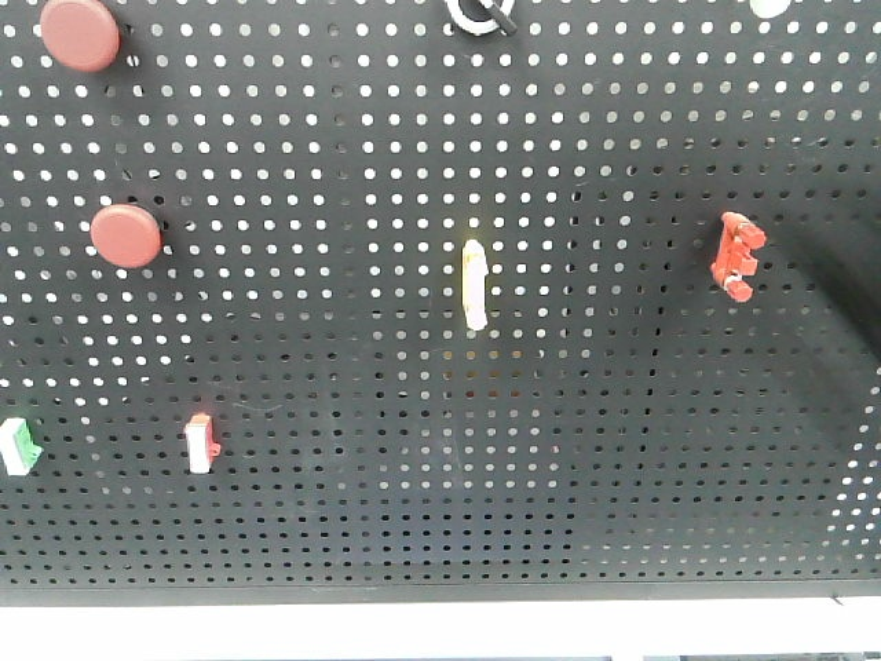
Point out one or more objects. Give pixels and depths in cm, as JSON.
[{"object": "upper red round button", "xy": [83, 36], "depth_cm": 34.8}]
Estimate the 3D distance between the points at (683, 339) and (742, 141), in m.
0.134
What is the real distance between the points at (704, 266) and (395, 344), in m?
0.209
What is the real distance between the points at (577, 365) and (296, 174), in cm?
22.4
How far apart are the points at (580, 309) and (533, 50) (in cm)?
16.3
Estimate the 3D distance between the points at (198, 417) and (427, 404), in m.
0.161
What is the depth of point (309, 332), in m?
0.452
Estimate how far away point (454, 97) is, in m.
0.388
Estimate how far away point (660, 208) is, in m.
0.422
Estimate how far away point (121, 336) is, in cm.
45.2
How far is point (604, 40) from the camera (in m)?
0.379
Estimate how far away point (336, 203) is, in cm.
41.3
